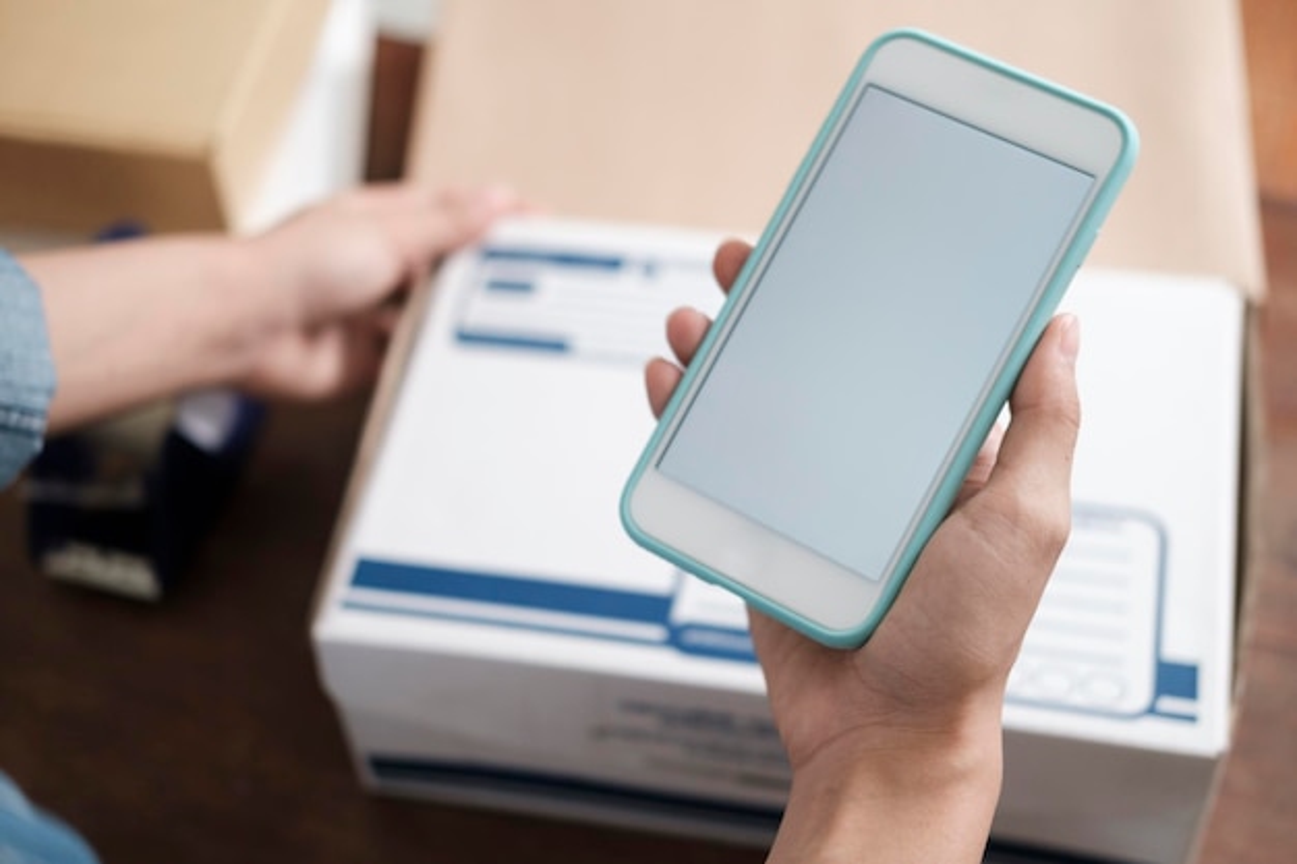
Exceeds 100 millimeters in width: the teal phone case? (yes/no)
No.
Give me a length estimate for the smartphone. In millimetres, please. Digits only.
137
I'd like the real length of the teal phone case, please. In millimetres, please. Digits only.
133
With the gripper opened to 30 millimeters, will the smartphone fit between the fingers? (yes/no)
No.
